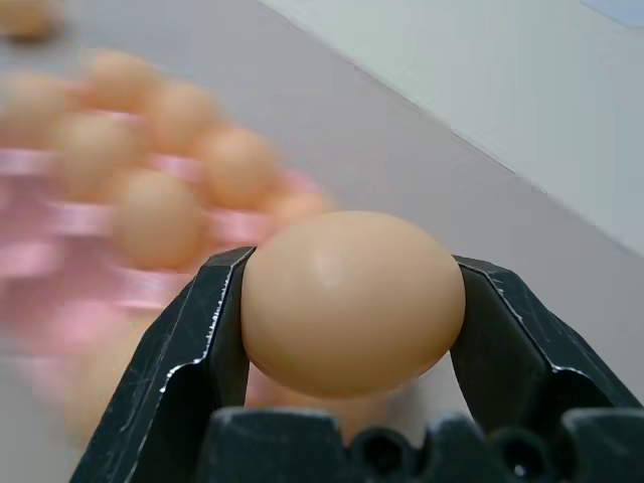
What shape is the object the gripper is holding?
A rounded oval

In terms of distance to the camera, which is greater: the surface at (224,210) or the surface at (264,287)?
The surface at (224,210)

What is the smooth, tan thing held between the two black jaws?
It is an egg.

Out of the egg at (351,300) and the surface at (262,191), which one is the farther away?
The surface at (262,191)

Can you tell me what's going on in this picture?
A black gripper holds a light brown egg above a grey surface, with more eggs sitting in a blurry pink tray behind it.

